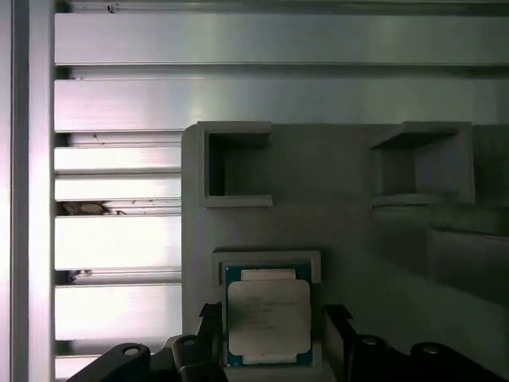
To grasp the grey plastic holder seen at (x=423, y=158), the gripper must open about 1.9 in.
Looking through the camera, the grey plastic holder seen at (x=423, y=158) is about 6.8 in away.
